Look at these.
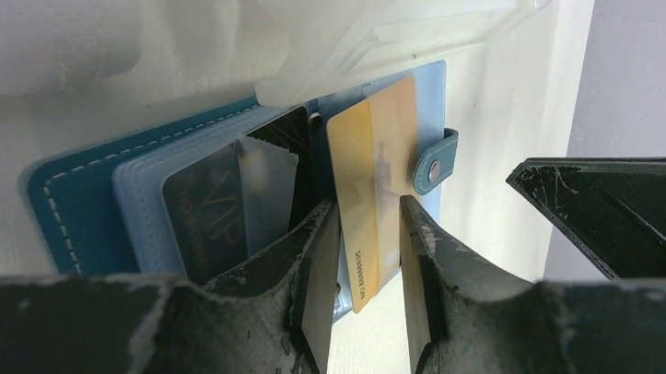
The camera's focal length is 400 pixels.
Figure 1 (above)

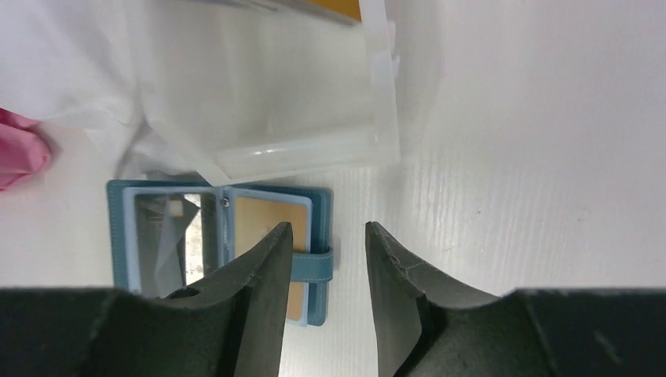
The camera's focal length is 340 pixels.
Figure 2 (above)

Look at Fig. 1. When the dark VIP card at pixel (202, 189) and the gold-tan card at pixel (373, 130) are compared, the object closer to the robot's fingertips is the gold-tan card.
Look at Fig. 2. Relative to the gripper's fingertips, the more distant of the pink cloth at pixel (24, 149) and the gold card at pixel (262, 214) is the pink cloth.
